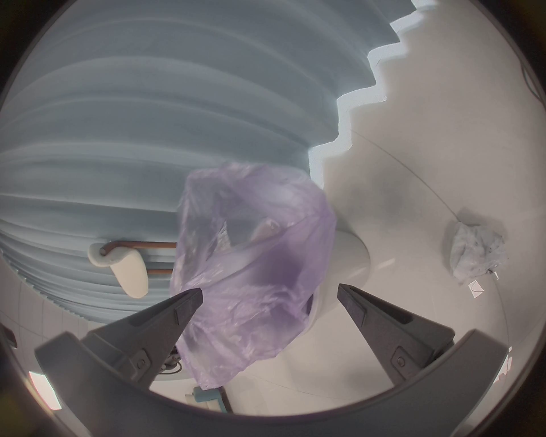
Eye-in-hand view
Depth of the surface at (336,282) from the viewer? Reply in plain English. -> 7.8 in or so.
farther from camera: the surface at (161,163) than the surface at (230,115)? -> Yes.
What's the front-to-back distance from the surface at (363,191) to the surface at (155,284), relative to the camera? Reply in plain English. -> By about 16.2 in.
Check whether the distance from the camera to the surface at (393,284) is below 20 in. -> Yes.
If you stretched a string from the surface at (393,284) straight to the surface at (376,272), how long would it be? Reply in plain English. -> The distance is about 1.9 in.
how far is it the surface at (363,191) to the surface at (336,282)
Reply in plain English. -> Looks like 9.5 in.
depth of the surface at (376,272)
Reply in plain English. -> It's about 11.2 in away.
I need the actual distance from the surface at (161,163) to the surface at (230,115), not the on-screen one. Reply in plain English. -> Looks like 9.8 in.
